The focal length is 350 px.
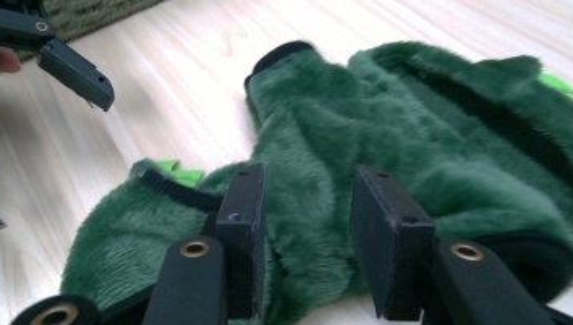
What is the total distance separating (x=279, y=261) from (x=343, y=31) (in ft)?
0.61

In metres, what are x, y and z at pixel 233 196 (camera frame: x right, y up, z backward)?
(-0.012, -0.008, -0.082)

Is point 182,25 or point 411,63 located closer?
point 411,63

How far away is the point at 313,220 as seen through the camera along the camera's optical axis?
5.57 inches

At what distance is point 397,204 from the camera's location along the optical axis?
3.07 inches

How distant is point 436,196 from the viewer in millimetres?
131

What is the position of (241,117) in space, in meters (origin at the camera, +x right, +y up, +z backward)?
(-0.028, 0.029, -0.221)

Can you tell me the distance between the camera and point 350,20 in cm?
26.7

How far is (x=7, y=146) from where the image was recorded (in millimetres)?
222

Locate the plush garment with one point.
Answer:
(434, 135)

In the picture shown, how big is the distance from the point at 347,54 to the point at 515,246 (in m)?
0.17

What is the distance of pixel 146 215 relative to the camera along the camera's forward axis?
12.6cm

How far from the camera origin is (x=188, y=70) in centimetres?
24.8

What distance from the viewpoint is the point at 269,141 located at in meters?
0.16

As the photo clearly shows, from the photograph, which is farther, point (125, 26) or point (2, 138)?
point (125, 26)

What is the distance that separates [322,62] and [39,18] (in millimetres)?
149

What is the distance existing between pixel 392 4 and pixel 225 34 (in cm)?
13.0

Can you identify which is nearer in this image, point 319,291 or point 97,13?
point 319,291
